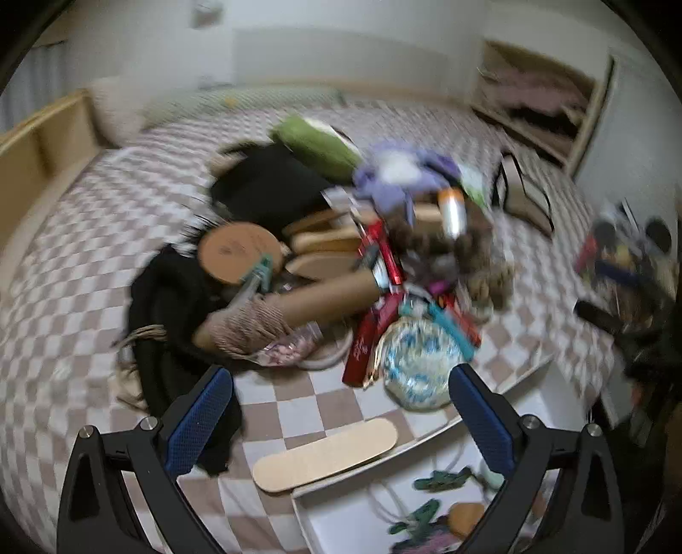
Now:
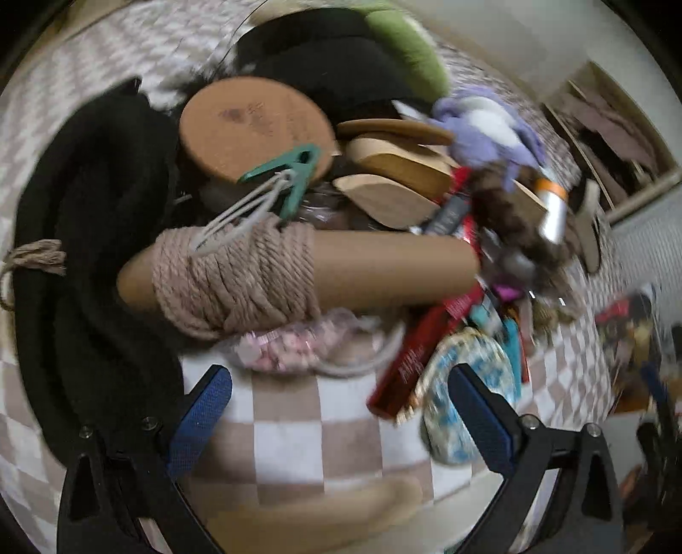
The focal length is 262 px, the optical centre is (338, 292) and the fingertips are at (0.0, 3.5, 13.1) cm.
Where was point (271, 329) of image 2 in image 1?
[269, 343]
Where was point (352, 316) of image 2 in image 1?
[310, 329]
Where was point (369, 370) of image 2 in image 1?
[338, 359]
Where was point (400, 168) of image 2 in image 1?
[320, 246]
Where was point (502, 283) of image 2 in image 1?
[434, 281]
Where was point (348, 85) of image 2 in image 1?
[280, 204]
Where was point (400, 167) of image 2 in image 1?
[320, 245]
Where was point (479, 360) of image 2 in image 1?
[411, 335]
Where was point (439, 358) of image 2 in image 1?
[382, 342]
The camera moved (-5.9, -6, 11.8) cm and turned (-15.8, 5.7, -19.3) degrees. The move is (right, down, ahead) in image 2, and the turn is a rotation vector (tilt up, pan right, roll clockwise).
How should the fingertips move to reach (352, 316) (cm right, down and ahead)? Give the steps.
In image 1: (310, 329)
Lens distortion: small
Corrected for the turn = (310, 329) rotated by (15.8, -5.7, 19.3) degrees = (285, 242)
Shift in y = 242 - 316 = -74 px
Pixels from centre = 242 - 292 = -50 px
Depth = (focal length * move down - pixels from centre * move ahead) / shift = (262 * (-6) - (-50) * 11.8) / (-74) = (-1572 - (-590)) / (-74) = -982 / (-74) = 13.3 cm
Right of the camera = (x - centre x) * depth / focal length = (352 - 338) * 13.3 / 262 = 0.7 cm
Down from the camera = (y - centre y) * depth / focal length = (316 - 292) * 13.3 / 262 = 1.2 cm
From the fingertips = (right, down, depth) - fingertips = (0.7, 1.2, 13.3) - (0.0, 3.5, 13.1) = (0.7, -2.3, 0.2) cm
If I closed now, would that point be between the fingertips? no
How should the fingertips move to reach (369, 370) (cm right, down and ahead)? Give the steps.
In image 1: (338, 359)
Lens distortion: small
Corrected for the turn = (338, 359) rotated by (15.8, -5.7, 19.3) degrees = (303, 279)
Shift in y = 279 - 370 = -91 px
Pixels from centre = 279 - 292 = -13 px
Depth = (focal length * move down - pixels from centre * move ahead) / shift = (262 * (-6) - (-13) * 11.8) / (-91) = (-1572 - (-153.4)) / (-91) = -1418.6 / (-91) = 15.6 cm
Right of the camera ≈ 1.9 cm
Down from the camera ≈ 4.8 cm
From the fingertips = (right, down, depth) - fingertips = (1.9, 4.8, 15.6) - (0.0, 3.5, 13.1) = (1.9, 1.3, 2.5) cm
If I closed now, would that point be between the fingertips? no
